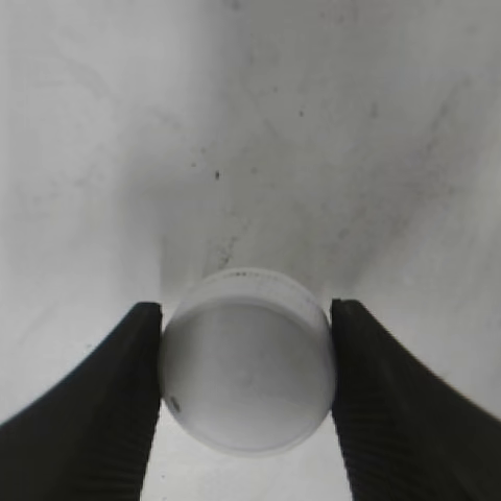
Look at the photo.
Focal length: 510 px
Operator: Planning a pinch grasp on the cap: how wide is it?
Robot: around 3.7 cm
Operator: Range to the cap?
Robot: around 10.7 cm
